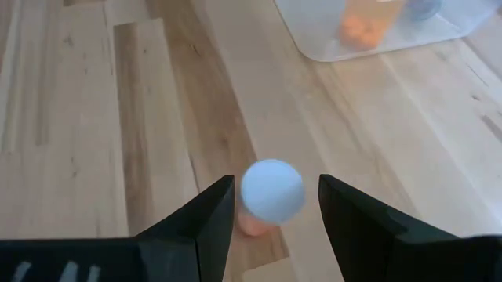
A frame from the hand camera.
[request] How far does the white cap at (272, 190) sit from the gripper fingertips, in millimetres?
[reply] That's about 11 mm.
